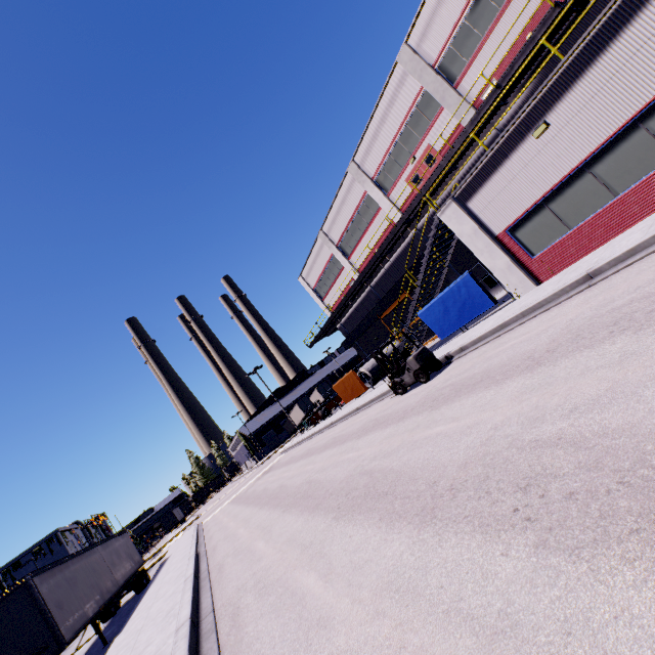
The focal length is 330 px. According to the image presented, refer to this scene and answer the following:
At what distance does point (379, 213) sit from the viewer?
26812mm

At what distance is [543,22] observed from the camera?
1273 cm

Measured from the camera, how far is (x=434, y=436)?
6.89 m

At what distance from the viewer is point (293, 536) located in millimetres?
7770

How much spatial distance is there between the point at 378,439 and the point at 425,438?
3364 mm

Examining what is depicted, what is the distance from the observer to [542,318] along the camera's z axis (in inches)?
352

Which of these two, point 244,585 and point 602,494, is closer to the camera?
point 602,494

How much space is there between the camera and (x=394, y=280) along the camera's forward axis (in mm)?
29125

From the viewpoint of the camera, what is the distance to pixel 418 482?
549cm

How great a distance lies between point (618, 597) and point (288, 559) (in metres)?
6.17

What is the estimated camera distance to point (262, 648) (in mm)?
4410

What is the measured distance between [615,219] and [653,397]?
9.99m

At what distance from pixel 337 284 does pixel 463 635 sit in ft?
110

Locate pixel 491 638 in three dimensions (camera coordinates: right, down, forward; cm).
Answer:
(118, 222, 235)

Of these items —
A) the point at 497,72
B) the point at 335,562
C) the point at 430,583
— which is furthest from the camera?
the point at 497,72

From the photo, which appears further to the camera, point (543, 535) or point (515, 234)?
point (515, 234)

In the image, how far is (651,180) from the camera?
30.7 ft

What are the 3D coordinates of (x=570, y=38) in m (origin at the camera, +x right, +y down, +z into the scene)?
(10.87, -12.92, 14.64)

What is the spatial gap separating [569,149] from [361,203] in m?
18.6

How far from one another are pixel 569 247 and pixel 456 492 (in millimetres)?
11131

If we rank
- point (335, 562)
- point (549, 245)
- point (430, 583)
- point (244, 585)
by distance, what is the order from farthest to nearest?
1. point (549, 245)
2. point (244, 585)
3. point (335, 562)
4. point (430, 583)

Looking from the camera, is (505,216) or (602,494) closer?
(602,494)

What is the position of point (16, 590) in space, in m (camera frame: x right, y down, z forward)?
(-10.83, 9.16, 11.42)
